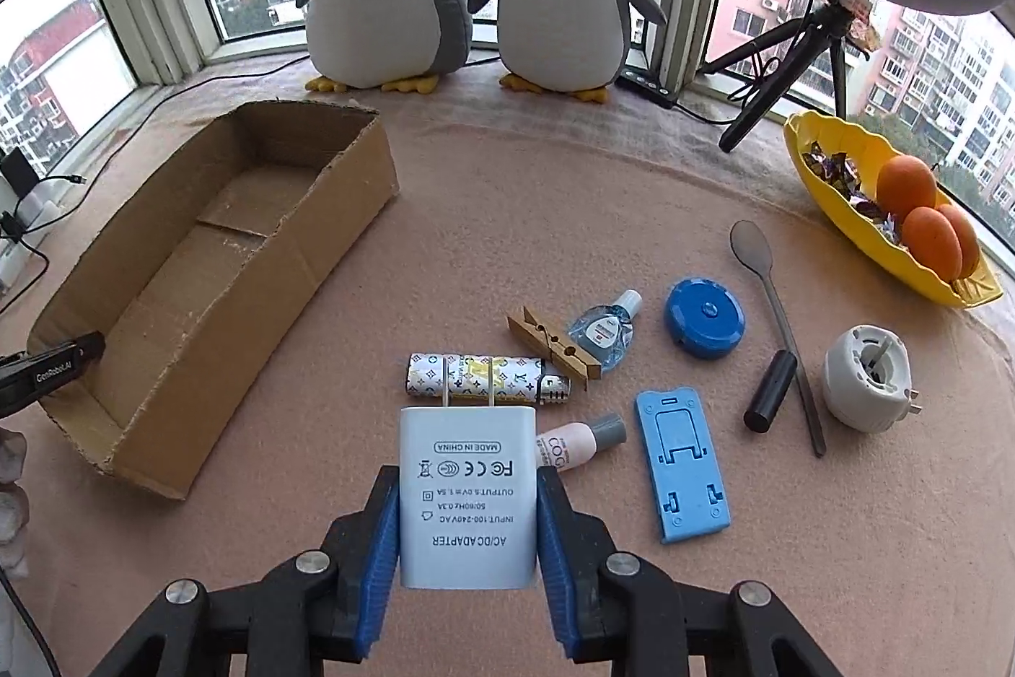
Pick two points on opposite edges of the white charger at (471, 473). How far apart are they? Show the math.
True size ≈ 3.4 cm
Edge pixels: (400, 473), (535, 473)
Size in the image = 535 - 400 = 135 px
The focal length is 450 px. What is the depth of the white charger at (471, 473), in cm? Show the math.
Depth = focal length * true size / size in the image = 450 * 3.4 / 135 = 11.3 cm
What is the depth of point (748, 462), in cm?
20.0
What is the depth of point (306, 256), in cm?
23.3
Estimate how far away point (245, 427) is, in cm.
22.6
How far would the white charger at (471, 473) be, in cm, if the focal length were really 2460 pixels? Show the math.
Depth = focal length * true size / size in the image = 2460 * 3.4 / 135 = 62.0 cm
